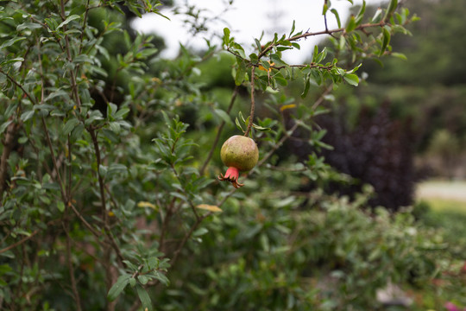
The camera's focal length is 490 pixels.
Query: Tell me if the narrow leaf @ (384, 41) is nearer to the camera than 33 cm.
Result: no
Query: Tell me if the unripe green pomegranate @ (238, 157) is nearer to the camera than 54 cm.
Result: no
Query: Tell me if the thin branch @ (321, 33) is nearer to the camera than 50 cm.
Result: no
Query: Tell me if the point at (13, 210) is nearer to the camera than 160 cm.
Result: yes
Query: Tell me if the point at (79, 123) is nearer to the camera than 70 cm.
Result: no
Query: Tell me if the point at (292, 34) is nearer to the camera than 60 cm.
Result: no
